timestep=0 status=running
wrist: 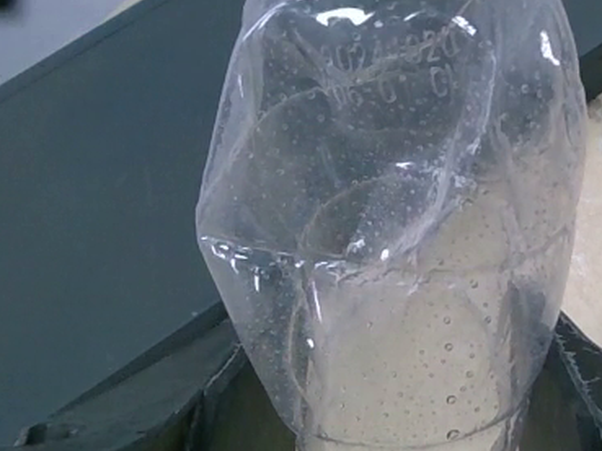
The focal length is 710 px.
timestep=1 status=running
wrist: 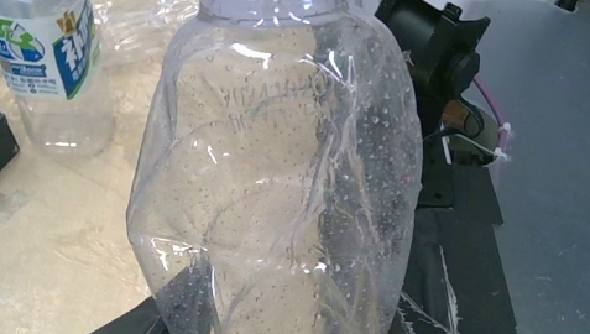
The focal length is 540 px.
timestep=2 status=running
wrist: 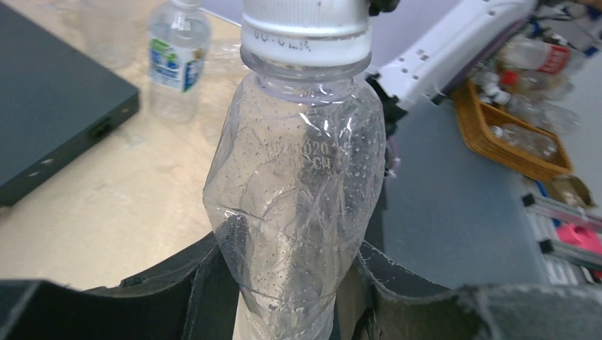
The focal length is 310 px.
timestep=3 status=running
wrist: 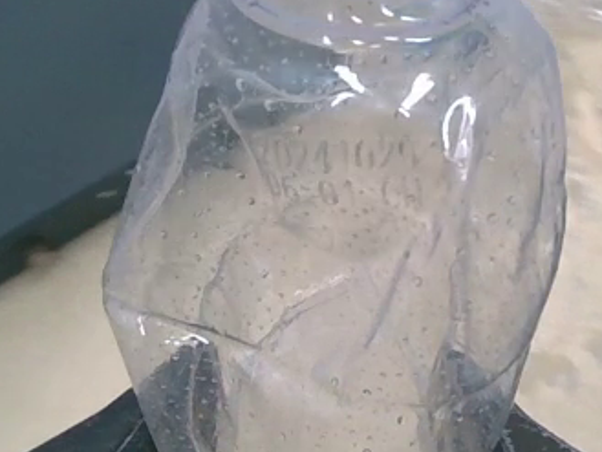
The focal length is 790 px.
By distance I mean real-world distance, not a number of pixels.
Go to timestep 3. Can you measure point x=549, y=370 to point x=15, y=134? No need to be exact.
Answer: 30 centimetres
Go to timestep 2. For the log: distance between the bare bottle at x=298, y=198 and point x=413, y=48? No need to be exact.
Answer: 41 centimetres
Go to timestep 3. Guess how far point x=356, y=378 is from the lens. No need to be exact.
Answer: 8 centimetres
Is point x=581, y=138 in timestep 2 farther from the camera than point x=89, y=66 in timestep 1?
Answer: yep
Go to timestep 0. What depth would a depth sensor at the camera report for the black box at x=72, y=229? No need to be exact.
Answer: 46 centimetres
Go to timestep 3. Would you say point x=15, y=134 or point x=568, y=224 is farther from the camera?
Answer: point x=568, y=224
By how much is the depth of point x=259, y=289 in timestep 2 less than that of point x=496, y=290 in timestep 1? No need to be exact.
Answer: 33 centimetres
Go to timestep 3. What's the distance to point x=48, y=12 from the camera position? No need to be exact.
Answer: 43 centimetres
